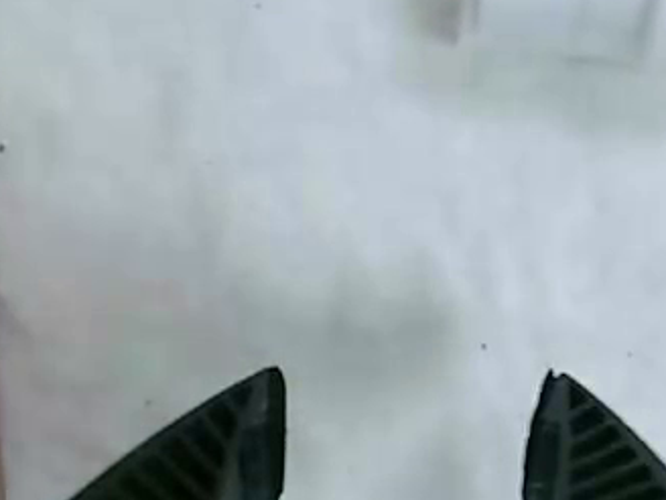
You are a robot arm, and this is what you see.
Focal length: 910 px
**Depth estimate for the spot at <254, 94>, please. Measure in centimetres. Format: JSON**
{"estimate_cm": 13.9}

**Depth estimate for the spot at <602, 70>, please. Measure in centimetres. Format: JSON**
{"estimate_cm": 13.9}

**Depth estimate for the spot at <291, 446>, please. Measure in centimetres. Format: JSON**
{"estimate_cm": 14.3}

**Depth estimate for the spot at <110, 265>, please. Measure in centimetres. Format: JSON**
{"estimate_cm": 14.1}

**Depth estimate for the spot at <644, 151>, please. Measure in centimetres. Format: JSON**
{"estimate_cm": 14.0}

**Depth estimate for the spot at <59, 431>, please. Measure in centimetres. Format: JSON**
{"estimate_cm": 14.2}

